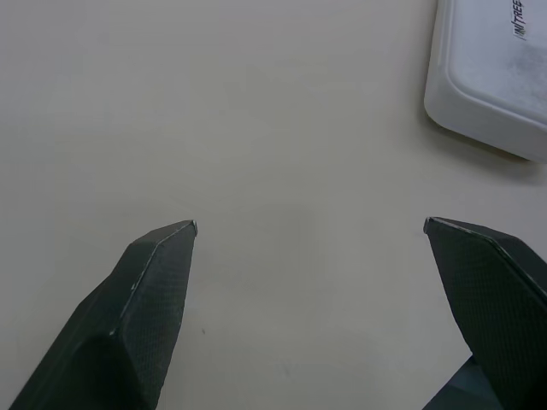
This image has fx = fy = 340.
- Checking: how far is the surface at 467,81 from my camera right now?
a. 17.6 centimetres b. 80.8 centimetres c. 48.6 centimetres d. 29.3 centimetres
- a
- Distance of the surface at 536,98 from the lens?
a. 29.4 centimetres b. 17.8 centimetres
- b
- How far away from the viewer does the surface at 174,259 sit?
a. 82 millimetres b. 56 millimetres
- a
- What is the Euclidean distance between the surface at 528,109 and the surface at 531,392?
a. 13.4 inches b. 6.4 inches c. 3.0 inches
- b
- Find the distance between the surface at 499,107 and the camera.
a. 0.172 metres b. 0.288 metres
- a
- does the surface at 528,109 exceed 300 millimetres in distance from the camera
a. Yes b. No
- b
